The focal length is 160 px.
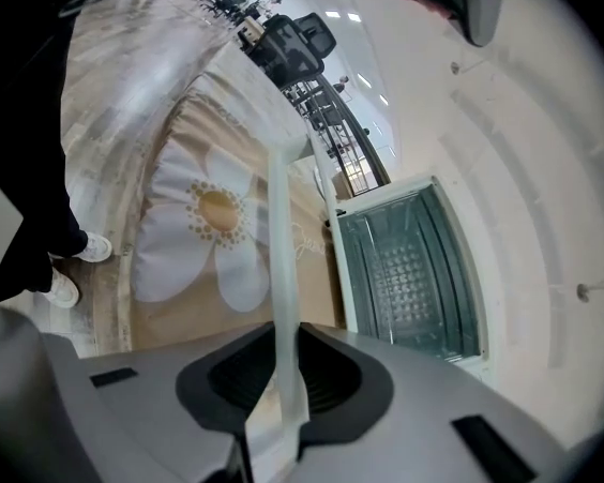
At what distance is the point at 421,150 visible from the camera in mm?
3918

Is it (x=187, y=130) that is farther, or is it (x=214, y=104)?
(x=214, y=104)

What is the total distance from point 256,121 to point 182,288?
0.981 ft

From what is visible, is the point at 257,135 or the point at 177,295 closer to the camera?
the point at 177,295

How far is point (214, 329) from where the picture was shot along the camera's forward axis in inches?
4.44

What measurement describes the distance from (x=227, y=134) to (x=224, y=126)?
0.041 feet

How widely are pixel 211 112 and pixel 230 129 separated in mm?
35

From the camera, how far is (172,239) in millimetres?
101

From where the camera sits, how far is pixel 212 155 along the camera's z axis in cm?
14.9

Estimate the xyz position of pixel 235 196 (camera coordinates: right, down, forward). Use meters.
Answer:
(-0.073, -0.050, 0.166)

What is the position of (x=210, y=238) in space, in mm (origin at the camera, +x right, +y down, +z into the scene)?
(-81, -3, 130)

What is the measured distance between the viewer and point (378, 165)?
0.917m

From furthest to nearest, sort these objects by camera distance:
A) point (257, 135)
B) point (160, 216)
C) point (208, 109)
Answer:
1. point (257, 135)
2. point (208, 109)
3. point (160, 216)

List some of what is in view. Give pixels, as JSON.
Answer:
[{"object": "handle", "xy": [282, 255]}]

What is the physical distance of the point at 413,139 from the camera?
3.680 m

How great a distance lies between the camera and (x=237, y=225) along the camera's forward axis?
159 mm

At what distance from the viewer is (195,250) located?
11.6 cm

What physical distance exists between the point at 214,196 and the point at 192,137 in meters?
0.068
